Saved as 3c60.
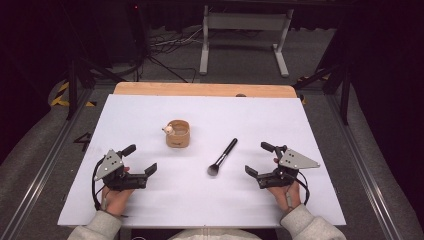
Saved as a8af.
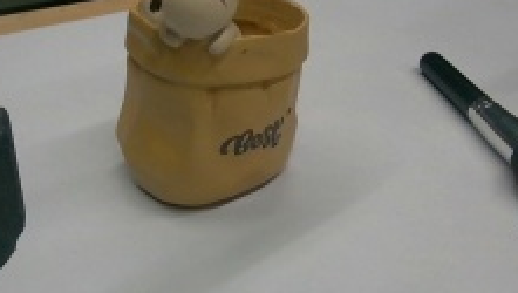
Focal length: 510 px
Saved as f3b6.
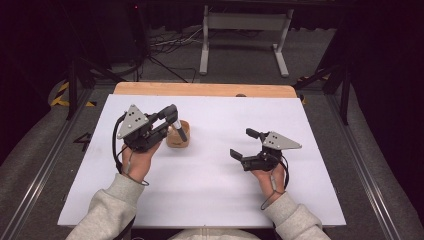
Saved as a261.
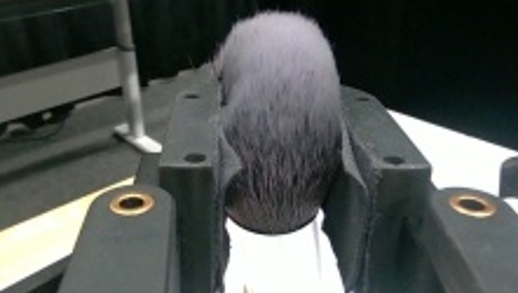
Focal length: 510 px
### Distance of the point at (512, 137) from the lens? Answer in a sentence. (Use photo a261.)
It's about 1136 millimeters away.

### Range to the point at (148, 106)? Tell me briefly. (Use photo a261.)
Depth: 2300 millimeters.

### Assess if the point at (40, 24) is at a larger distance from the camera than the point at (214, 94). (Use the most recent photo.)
Yes.

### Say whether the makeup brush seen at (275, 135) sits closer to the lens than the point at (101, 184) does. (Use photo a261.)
Yes.

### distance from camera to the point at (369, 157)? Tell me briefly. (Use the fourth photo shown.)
Maybe 86 millimeters.

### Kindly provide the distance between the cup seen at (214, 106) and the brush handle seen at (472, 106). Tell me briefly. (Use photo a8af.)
180 millimeters or so.

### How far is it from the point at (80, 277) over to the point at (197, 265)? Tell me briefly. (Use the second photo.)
Looks like 44 millimeters.

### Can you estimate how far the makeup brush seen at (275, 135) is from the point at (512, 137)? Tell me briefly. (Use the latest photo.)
Approximately 1179 millimeters.

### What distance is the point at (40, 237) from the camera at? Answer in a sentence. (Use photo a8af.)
The depth is 203 millimeters.

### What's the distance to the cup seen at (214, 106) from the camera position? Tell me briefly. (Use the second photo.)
About 200 millimeters from the camera.

